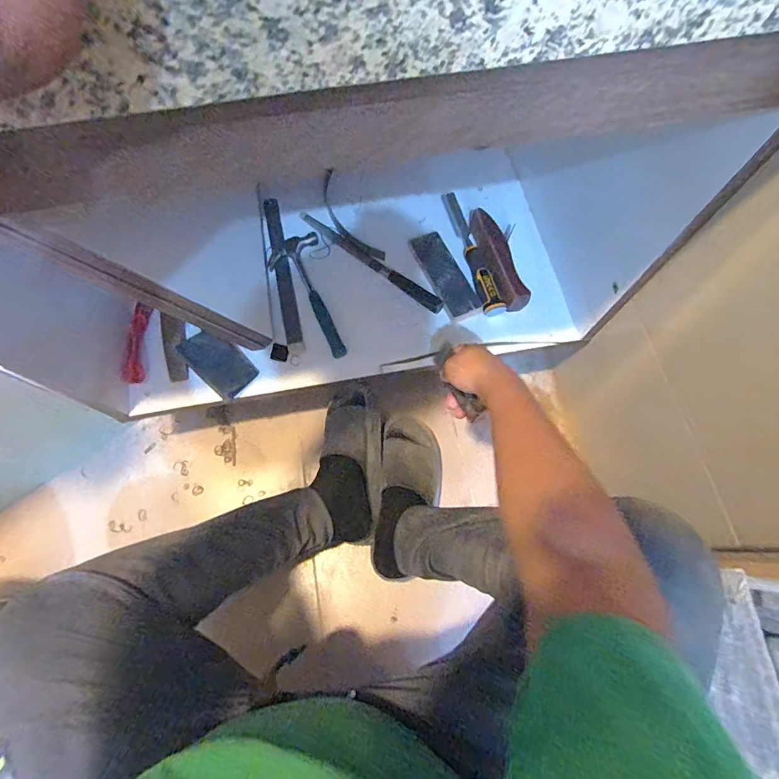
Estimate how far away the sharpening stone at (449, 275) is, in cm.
75.7
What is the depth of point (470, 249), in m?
0.762
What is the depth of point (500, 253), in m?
0.740
